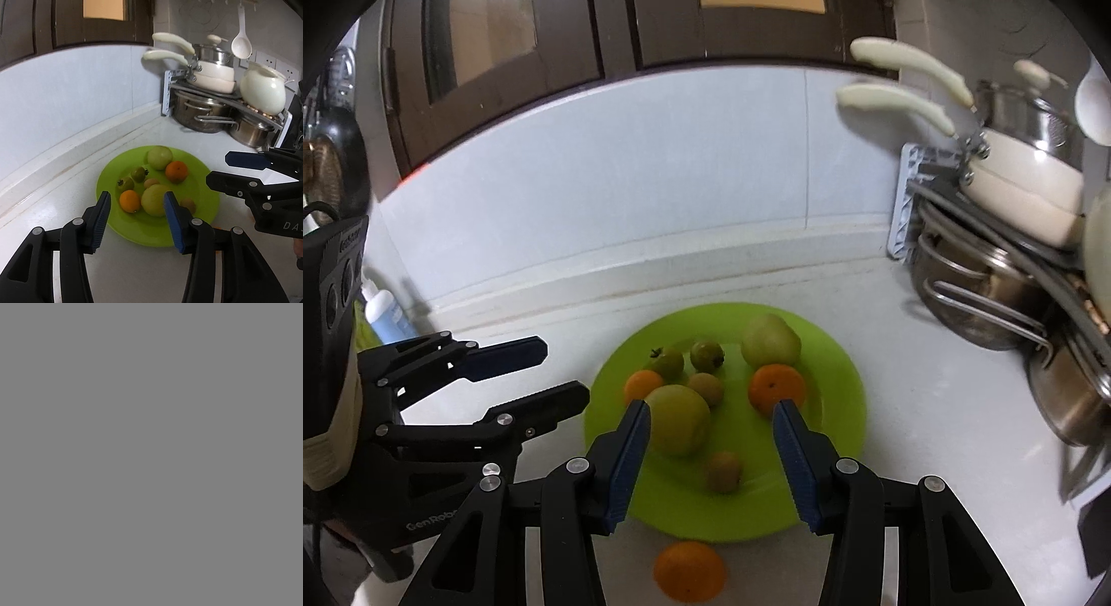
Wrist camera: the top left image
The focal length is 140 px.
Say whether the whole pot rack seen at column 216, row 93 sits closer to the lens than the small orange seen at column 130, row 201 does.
No
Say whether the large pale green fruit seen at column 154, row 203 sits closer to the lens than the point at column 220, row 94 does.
Yes
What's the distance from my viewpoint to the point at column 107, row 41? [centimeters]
29.2 centimeters
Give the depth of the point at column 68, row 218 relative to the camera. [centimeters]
19.3 centimeters
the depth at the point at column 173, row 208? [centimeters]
9.4 centimeters
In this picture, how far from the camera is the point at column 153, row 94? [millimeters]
449 millimeters
